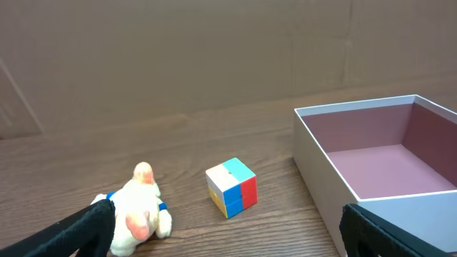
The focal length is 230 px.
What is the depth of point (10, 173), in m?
0.443
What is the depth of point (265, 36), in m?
0.548
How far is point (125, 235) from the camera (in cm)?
24.5
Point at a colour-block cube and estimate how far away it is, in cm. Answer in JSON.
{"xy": [230, 178], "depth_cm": 29.0}
